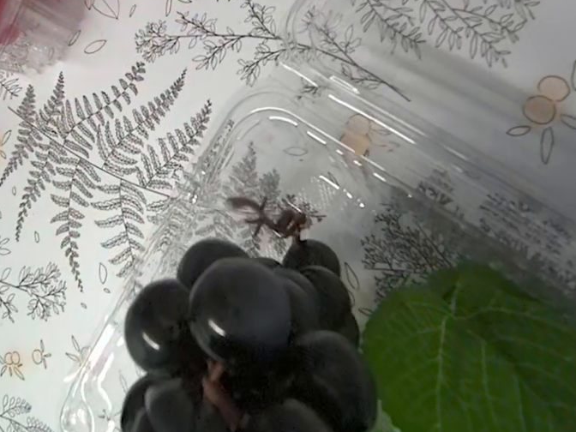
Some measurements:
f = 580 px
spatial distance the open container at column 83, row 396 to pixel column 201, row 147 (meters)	0.11
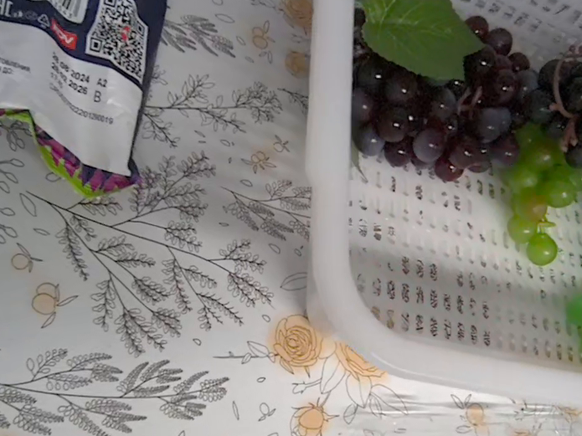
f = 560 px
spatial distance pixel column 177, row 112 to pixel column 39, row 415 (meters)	0.16
